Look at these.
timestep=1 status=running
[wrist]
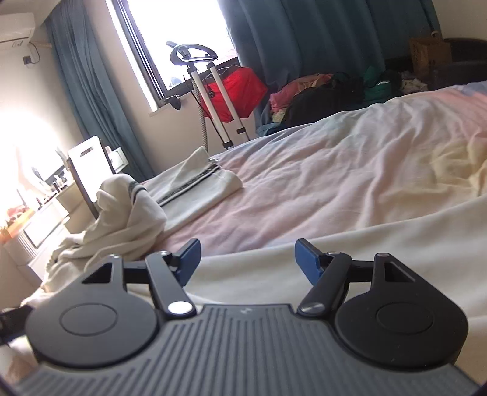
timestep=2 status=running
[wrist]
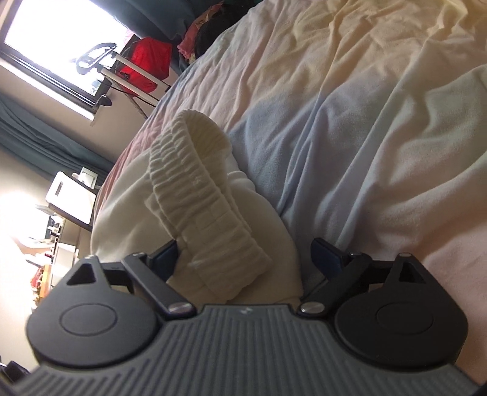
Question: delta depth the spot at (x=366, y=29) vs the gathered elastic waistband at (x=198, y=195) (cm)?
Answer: Around 7 cm deeper.

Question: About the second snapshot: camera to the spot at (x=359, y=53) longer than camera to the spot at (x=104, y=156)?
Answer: Nope.

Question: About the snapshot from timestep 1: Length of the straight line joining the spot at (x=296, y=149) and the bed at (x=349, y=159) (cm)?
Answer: About 11 cm apart.

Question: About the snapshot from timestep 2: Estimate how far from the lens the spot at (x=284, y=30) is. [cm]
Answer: I'd say 31 cm.

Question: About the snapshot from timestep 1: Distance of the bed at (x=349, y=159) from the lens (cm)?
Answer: The depth is 34 cm.

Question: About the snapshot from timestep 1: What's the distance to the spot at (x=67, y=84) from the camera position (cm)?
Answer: Somewhere near 137 cm.

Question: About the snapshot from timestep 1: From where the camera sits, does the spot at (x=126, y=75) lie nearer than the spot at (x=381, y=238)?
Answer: Nope.

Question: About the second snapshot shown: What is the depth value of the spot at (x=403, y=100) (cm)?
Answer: It's about 13 cm away.

